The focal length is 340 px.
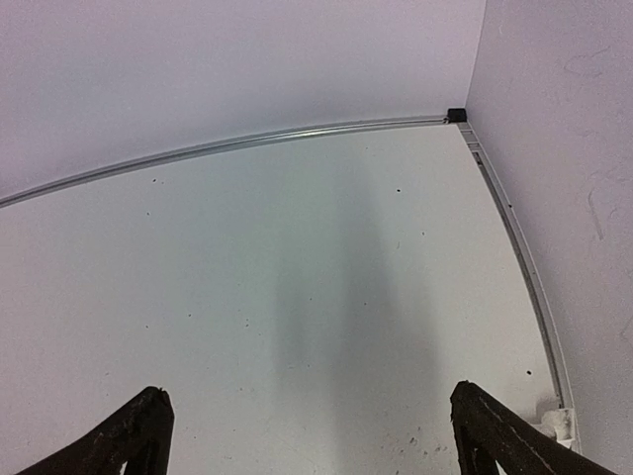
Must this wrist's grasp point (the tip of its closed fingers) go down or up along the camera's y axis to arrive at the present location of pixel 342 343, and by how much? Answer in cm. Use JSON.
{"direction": "down", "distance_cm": 5.3}

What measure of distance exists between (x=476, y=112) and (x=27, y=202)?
2.771ft

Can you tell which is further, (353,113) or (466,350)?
(353,113)

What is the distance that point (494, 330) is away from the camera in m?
0.306

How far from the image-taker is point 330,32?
394mm

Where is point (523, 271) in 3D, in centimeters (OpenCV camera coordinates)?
(24.4, 3.8, 33.5)

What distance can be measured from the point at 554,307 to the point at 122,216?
576 mm

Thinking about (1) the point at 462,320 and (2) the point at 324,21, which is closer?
(1) the point at 462,320

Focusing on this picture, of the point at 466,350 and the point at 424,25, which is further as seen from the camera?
the point at 424,25

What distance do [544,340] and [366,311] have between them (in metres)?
0.199

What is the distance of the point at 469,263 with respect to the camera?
0.350 meters

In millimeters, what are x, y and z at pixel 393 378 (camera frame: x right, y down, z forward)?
(79, 133, 298)

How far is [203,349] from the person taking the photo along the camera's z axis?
335 millimetres

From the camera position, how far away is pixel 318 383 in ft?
0.999

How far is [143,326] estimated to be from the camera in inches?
14.05

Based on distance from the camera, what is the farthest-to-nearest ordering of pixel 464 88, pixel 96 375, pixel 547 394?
pixel 464 88 > pixel 96 375 > pixel 547 394

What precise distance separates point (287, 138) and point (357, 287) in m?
0.269

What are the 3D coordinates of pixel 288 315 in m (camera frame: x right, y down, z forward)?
(-0.022, 0.080, 0.346)

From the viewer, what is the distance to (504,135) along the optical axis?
387mm

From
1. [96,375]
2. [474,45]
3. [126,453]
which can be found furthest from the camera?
[474,45]

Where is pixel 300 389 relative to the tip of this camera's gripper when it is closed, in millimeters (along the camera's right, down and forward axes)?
(-11, 93, 209)

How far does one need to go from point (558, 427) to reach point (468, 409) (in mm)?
271

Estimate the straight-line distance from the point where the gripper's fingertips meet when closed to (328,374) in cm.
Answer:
22.9

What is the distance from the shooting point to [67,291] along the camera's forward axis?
397mm

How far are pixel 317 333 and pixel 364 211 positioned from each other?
0.519ft

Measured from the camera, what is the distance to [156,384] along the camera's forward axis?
1.041ft

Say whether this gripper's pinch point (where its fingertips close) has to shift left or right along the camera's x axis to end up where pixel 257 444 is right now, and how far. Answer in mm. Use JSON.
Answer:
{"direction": "left", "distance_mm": 51}
